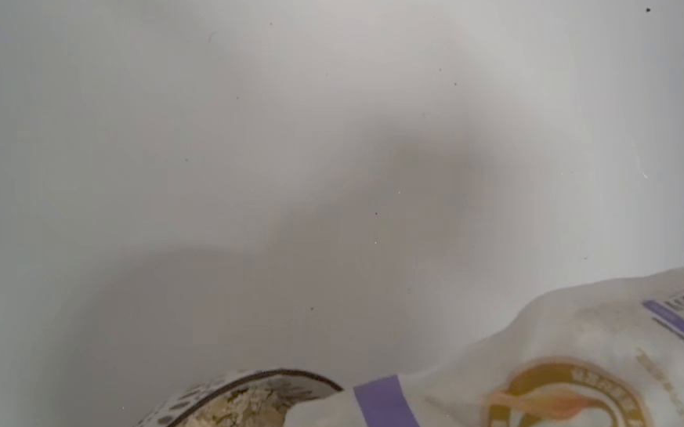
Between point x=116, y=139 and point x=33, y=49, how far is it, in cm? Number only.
3.6
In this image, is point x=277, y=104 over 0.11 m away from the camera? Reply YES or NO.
YES
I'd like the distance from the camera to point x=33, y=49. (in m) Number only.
0.166
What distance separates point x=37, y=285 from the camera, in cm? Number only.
17.1
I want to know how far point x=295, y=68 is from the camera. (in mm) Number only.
231
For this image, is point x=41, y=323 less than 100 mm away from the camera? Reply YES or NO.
NO
